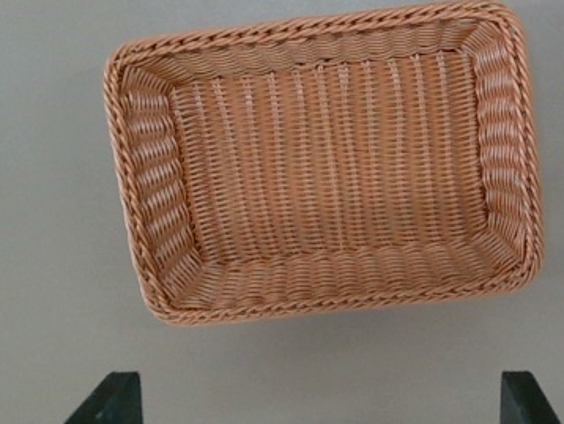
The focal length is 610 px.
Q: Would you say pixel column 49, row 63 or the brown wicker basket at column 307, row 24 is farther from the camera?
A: pixel column 49, row 63
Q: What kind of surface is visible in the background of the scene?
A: The background is a plain, smooth grey surface.
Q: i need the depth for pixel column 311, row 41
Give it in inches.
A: approximately 19.4 inches
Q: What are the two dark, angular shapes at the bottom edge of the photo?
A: They appear to be the fingers of the gripper that carries the camera.
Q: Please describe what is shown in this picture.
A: The picture shows an empty, brown, rectangular woven basket lying on a plain grey surface, with two dark gripper fingers visible at the bottom edge.
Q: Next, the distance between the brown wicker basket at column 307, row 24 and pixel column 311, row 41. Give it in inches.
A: approximately 0.7 inches
